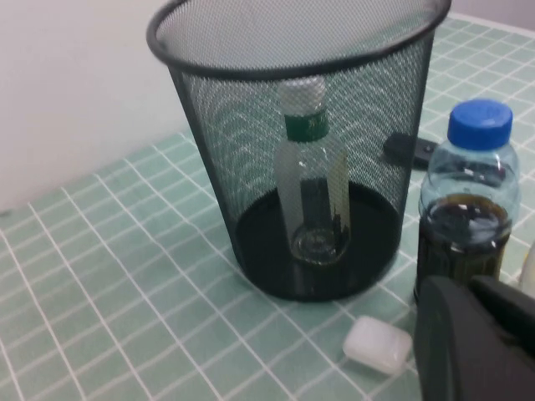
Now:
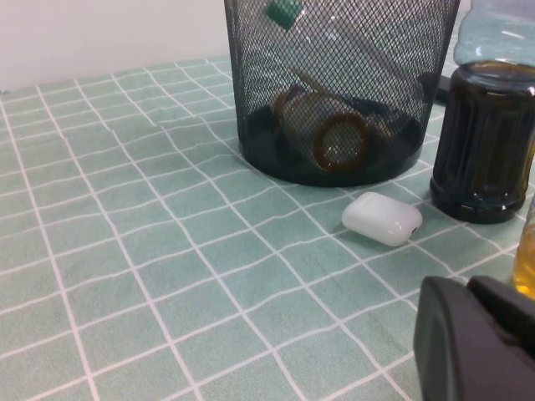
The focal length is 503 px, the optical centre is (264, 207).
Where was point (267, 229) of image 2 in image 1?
[280, 367]
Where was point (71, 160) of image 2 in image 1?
[88, 304]
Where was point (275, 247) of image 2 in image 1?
[290, 390]
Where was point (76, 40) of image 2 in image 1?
[57, 151]
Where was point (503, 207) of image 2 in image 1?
hidden
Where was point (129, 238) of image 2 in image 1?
[163, 400]
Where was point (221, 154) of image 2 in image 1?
[222, 276]
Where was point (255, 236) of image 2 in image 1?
[271, 378]
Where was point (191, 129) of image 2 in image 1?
[187, 241]
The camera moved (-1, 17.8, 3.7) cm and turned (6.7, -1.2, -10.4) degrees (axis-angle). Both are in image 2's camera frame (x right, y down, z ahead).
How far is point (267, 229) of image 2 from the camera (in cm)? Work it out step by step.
Match in image 1: (280, 367)
Lens distortion: small
Corrected for the turn = (280, 367) rotated by (-6.7, 1.2, 10.4) degrees = (255, 436)
Disparity in y = 436 − 229 = 207 px
Pixels from centre = 436 − 207 = 229 px
Depth = (focal length × move down − pixels from centre × move ahead) ÷ disparity = (503 × 17.8 − 229 × 3.7) ÷ 207 = (8953.4 − 847.3) ÷ 207 = 8106.1 ÷ 207 = 39.2 cm
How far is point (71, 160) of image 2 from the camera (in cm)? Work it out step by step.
Match in image 1: (88, 304)
Lens distortion: small
Corrected for the turn = (88, 304) rotated by (-6.7, 1.2, 10.4) degrees = (75, 332)
Disparity in y = 332 − 160 = 172 px
Pixels from centre = 332 − 207 = 125 px
Depth = (focal length × move down − pixels from centre × move ahead) ÷ disparity = (503 × 17.8 − 125 × 3.7) ÷ 172 = (8953.4 − 462.5) ÷ 172 = 8490.9 ÷ 172 = 49.4 cm
